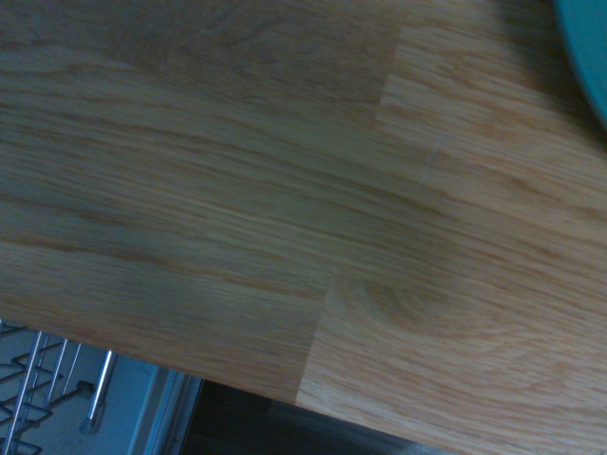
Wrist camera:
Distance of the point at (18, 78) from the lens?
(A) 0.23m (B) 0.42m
A
